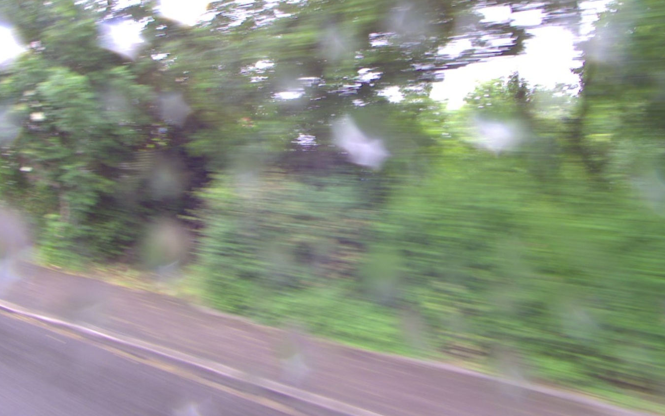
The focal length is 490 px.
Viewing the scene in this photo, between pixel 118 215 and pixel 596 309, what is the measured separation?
1032 cm

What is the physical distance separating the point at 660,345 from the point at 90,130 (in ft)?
33.6

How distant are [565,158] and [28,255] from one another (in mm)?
10980

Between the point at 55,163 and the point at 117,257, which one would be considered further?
the point at 117,257

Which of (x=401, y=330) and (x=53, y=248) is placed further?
(x=53, y=248)

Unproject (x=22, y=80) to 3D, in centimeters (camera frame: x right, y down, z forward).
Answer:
(-612, -241, 979)

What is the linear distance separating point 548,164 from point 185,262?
10809 millimetres

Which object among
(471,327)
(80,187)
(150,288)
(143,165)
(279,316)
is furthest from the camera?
(143,165)

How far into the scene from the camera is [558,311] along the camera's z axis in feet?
17.6

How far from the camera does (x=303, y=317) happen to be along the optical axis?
672cm

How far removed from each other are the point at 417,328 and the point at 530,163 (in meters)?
2.52

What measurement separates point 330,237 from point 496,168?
230cm

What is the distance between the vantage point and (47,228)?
10744 millimetres

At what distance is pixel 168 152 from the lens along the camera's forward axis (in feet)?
46.7

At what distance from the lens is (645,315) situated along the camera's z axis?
16.5ft

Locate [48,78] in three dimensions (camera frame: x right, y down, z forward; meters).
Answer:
(-5.42, -2.37, 9.45)

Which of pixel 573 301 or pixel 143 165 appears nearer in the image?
pixel 573 301

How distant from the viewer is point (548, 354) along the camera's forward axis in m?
5.39

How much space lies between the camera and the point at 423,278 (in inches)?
236

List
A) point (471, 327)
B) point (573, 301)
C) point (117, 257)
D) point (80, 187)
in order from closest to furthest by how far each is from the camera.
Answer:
point (573, 301)
point (471, 327)
point (80, 187)
point (117, 257)

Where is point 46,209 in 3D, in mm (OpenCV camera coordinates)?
(-7370, 49, 12579)

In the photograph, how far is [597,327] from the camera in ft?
16.9

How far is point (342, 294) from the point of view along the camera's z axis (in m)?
6.82
